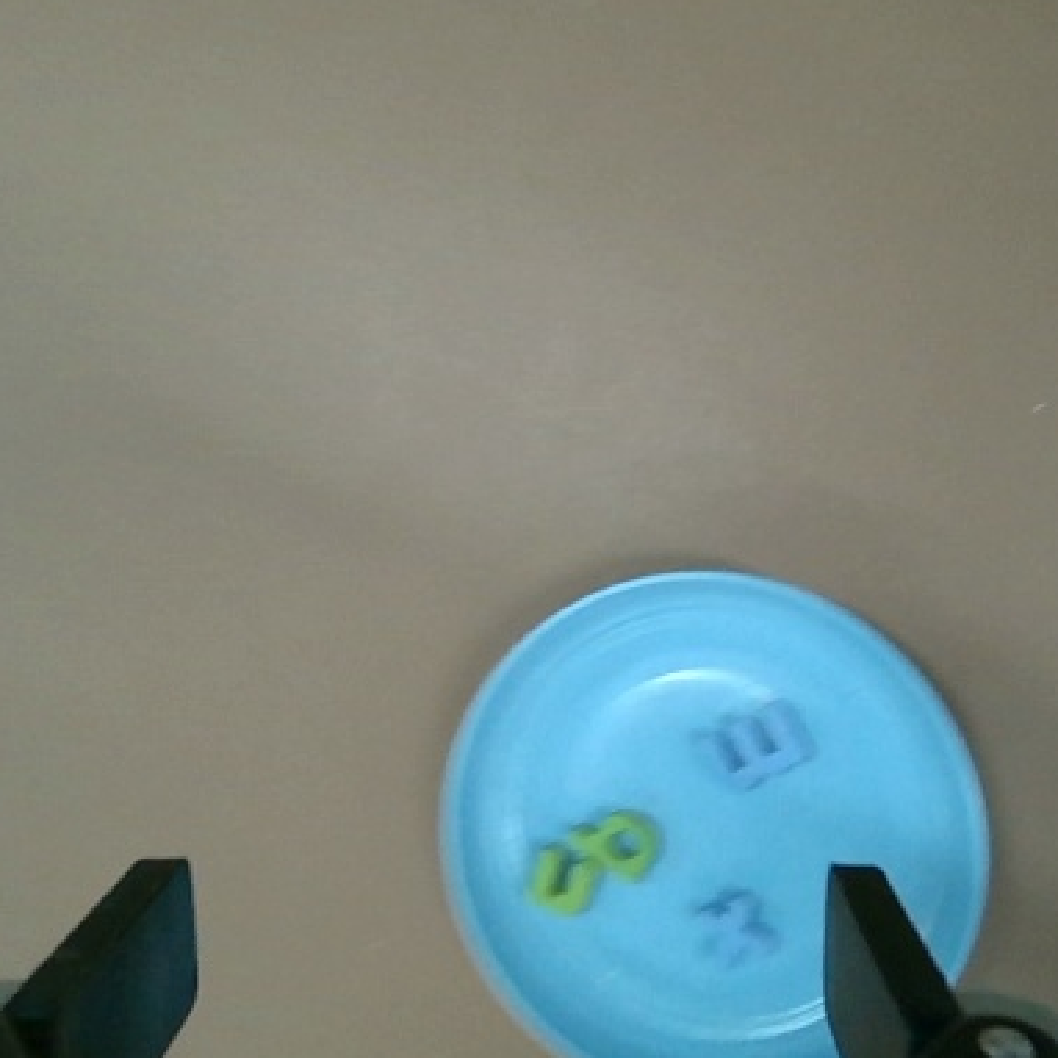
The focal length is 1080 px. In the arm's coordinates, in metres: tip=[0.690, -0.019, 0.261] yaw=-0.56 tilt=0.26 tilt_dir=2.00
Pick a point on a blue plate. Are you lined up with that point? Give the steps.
Blue plate: pixel (699, 740)
Spot straight below the gripper: (696, 710)
Gap right in the image ≈ 0.002 m
Gap up in the image ≈ -0.012 m
Image right, in the arm's axes = (cos(yaw), sin(yaw)) = (cos(-0.56), sin(-0.56)) = (0.847, -0.531)
Image up, in the arm's axes = (-sin(yaw), cos(yaw)) = (0.531, 0.847)
Move = gap right × image right + gap up × image up = 0.002 × (0.847, -0.531) + (-0.012) × (0.531, 0.847) = (-0.005, -0.011) m
Goal = tip + move = (0.690, -0.019) + (-0.005, -0.011) = (0.685, -0.030) m
Distance to move = √((-0.005)² + (-0.011)²) = 0.012 m
Lined up (within 0.02 m)? 0.012 < 0.02, so yes
